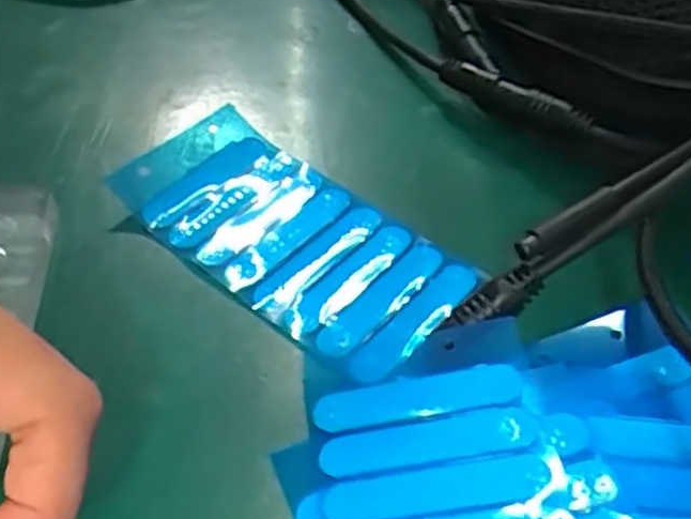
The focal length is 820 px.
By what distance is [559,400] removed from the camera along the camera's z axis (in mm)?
206

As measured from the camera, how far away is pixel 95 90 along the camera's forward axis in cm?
30.2

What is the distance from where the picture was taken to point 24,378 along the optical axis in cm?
14.9

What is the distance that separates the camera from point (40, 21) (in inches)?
12.75

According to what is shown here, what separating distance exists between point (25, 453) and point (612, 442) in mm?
132

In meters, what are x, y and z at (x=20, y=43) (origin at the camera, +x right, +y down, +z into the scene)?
(-0.126, -0.084, 0.312)

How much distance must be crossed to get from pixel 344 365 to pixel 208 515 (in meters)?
0.052

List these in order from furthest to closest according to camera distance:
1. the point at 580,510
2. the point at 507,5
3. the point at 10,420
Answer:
1. the point at 507,5
2. the point at 580,510
3. the point at 10,420

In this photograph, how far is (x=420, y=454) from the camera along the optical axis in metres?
0.199

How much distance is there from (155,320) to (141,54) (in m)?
0.134

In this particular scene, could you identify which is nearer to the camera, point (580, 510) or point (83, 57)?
point (580, 510)

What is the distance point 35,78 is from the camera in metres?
0.298

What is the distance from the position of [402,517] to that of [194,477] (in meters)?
0.051

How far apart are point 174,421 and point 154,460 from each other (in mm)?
12

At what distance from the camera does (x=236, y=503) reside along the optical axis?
0.196 m

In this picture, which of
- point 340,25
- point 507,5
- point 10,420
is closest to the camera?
point 10,420

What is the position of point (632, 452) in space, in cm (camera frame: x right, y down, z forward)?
(6.7, 4.5, 19.8)

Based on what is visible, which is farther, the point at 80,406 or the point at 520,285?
the point at 520,285

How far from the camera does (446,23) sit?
0.324 metres

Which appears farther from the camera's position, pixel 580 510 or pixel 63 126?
pixel 63 126

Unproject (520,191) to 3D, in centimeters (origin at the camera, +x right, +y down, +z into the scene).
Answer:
(5.9, -2.3, 28.4)

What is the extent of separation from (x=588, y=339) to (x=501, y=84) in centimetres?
10.3

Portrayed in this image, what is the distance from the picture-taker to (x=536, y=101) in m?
0.277
